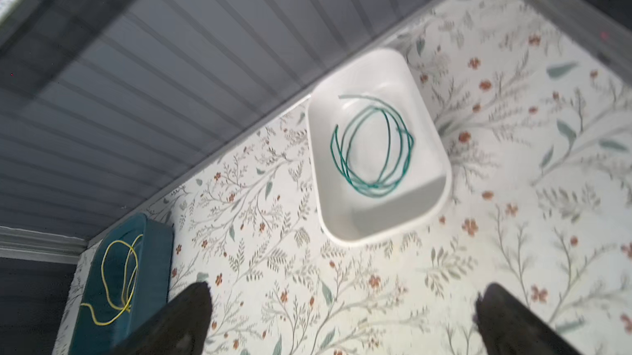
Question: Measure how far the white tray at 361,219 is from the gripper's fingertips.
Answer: 28.3 centimetres.

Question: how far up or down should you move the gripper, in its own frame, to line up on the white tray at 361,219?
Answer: 16.9 centimetres down.

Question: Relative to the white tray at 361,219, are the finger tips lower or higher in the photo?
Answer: Lower.

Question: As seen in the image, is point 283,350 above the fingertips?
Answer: No.

